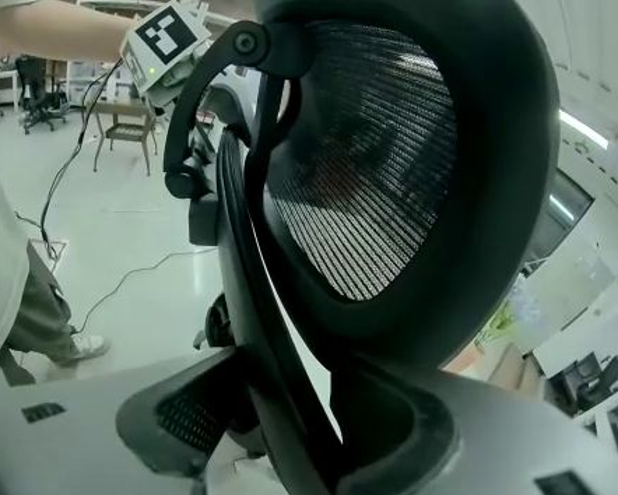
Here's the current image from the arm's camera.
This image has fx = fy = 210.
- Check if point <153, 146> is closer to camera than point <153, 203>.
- No
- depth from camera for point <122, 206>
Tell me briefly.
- About 128 cm from the camera.
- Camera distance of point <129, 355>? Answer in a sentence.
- The camera is 71 cm from point <129, 355>.
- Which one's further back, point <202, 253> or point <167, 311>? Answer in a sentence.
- Point <202, 253> is farther.
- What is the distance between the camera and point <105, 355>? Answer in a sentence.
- It's about 64 cm away.
